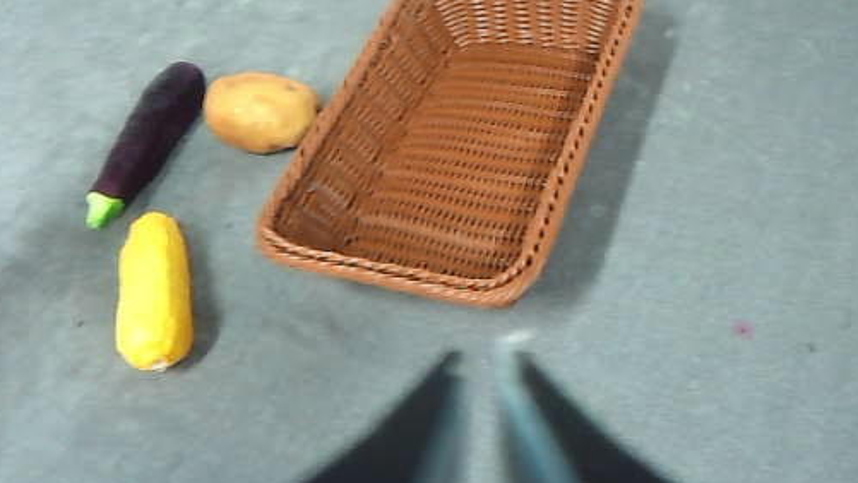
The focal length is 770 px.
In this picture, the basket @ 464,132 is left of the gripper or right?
left
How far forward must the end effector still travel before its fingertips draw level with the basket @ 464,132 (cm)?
43.4cm
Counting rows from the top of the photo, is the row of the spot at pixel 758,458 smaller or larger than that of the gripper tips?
larger
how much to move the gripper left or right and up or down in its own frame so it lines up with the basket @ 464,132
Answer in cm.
left 2.1cm, down 7.6cm
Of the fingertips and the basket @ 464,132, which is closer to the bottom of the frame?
the fingertips
